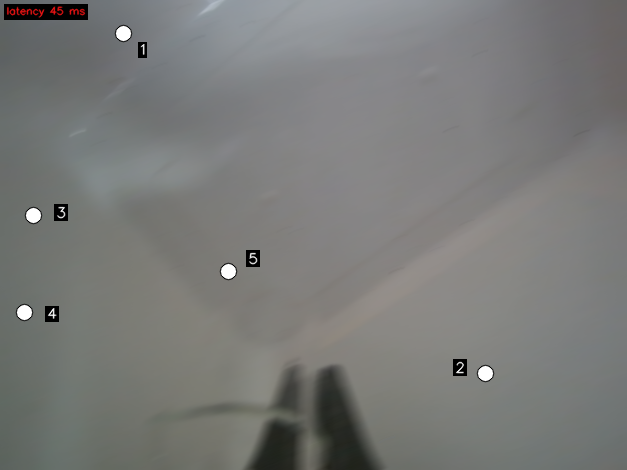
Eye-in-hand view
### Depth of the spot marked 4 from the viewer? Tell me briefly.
The camera is 7.0 inches from the spot marked 4.

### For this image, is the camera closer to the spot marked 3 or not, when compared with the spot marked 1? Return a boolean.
False

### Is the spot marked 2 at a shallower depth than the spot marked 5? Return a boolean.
False

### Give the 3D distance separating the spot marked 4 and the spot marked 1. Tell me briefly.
approx 7.1 inches

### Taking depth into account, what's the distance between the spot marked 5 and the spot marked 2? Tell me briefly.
Roughly 8.3 inches in a straight line.

